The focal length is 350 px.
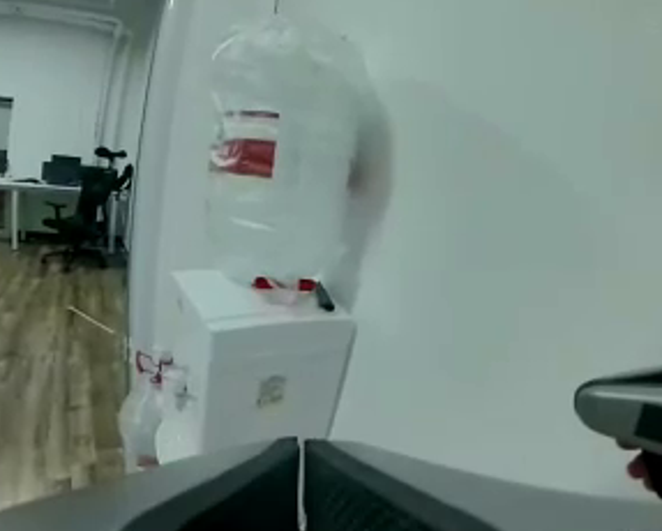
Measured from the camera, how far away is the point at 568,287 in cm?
37.4

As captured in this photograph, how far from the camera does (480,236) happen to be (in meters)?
0.465

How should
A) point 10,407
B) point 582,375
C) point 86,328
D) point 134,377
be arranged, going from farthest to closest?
point 86,328 > point 10,407 > point 134,377 > point 582,375

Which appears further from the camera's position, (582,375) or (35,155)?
(35,155)

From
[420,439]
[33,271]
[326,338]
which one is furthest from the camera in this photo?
[33,271]

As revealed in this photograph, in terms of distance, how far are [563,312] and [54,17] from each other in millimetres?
5054

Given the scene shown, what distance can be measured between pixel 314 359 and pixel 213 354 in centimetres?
19.1

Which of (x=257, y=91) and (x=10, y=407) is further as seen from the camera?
(x=10, y=407)

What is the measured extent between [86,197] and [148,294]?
2545 mm

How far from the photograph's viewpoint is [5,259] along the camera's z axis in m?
2.667

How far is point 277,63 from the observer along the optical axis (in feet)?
1.493

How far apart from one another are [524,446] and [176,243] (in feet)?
3.202

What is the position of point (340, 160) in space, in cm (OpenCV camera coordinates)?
(1.7, -17.6, 57.4)

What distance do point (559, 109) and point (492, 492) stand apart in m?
0.459

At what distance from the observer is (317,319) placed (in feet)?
1.906

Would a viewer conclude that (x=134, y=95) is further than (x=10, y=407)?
Yes

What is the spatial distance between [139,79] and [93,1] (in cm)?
106.8

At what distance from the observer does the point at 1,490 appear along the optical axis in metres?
0.726

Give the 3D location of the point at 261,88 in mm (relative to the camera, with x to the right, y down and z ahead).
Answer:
(-98, -260, 474)

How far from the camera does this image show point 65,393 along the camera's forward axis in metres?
1.305

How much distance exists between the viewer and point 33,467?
2.865 ft

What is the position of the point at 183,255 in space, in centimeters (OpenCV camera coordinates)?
(-43.1, -3.1, 96.6)

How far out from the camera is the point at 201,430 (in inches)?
19.91
